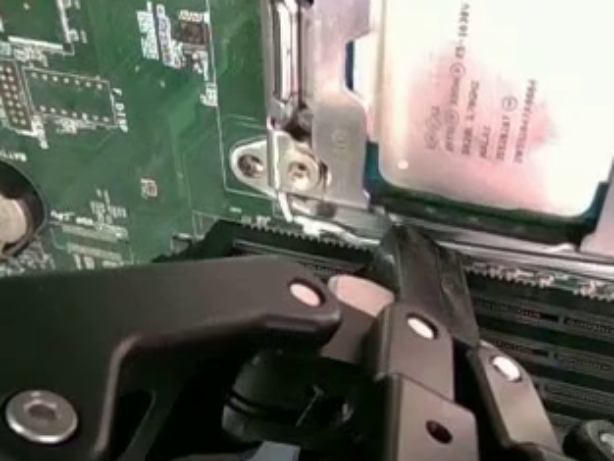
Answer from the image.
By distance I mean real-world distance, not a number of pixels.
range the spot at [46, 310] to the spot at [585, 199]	9.2cm
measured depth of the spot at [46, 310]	8.7cm
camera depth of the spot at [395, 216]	15.2cm
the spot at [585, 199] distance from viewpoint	13.4cm
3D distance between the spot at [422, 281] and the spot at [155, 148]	6.7cm
